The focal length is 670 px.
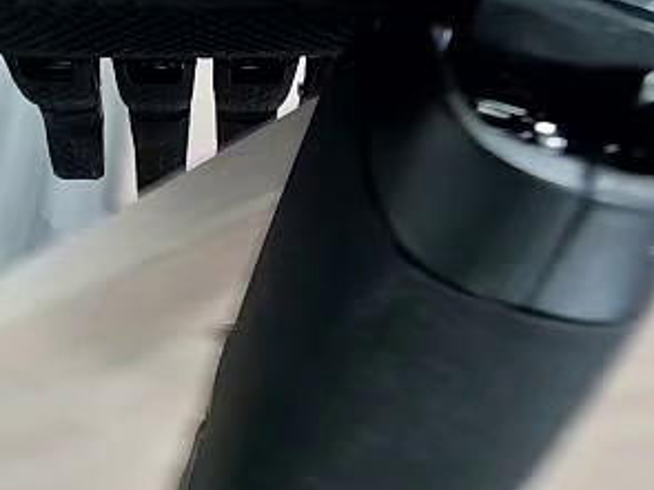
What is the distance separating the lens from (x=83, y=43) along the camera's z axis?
0.08 m

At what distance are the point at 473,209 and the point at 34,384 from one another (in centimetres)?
13.9

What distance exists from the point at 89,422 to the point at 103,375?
31mm

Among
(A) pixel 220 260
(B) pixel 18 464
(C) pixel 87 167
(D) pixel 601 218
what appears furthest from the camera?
(B) pixel 18 464

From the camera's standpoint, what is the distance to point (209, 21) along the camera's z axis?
0.07 metres

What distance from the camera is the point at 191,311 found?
0.13 metres

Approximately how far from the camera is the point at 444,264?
61 mm

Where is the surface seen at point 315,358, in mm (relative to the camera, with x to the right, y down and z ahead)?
(-1, 11, 70)

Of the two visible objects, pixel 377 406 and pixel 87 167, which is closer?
pixel 377 406

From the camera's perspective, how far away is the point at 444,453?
7.0 cm

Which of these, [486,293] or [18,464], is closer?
[486,293]

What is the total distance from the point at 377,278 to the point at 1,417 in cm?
15.9

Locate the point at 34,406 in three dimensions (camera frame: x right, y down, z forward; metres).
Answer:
(-0.078, 0.044, 0.174)

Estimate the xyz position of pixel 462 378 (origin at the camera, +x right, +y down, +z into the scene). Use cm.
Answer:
(1.2, 1.2, 6.6)

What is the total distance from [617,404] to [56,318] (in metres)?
0.13

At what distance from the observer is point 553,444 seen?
0.07 m

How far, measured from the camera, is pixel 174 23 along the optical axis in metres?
0.07

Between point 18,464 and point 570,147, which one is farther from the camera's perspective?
point 18,464

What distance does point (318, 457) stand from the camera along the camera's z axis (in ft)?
0.24

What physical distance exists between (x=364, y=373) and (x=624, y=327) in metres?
0.02

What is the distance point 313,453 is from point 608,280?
33 mm

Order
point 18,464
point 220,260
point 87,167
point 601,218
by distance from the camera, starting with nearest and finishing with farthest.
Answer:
point 601,218 < point 220,260 < point 87,167 < point 18,464

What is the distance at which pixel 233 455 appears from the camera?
79mm
